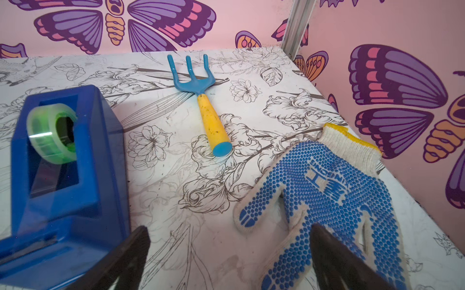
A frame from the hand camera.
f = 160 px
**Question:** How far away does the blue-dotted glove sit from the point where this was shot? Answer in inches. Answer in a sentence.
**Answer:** It's about 7.6 in away.

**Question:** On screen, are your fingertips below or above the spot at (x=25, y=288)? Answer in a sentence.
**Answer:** In the picture, the fingertips are above the spot at (x=25, y=288).

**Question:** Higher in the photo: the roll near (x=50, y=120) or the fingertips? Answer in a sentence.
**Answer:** The roll near (x=50, y=120) is higher in the photo.

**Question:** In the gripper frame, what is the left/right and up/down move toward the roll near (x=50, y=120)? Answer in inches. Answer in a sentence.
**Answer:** Adjust 5.3 in to the left and 1.9 in up.

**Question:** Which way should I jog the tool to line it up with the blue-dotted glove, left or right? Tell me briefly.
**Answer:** Right!

